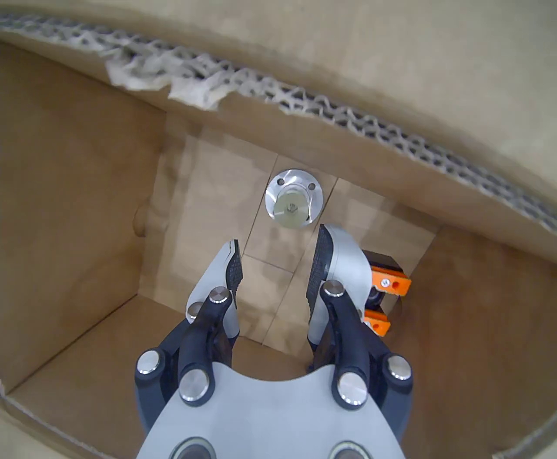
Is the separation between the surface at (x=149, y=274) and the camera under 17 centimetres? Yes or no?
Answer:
No
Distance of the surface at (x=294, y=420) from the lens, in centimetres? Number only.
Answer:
5.8
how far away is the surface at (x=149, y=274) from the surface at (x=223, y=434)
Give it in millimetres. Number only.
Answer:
241
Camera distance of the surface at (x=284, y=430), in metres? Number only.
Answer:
0.057
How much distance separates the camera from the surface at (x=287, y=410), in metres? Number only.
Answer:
0.060
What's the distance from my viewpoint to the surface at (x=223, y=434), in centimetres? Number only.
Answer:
5.7
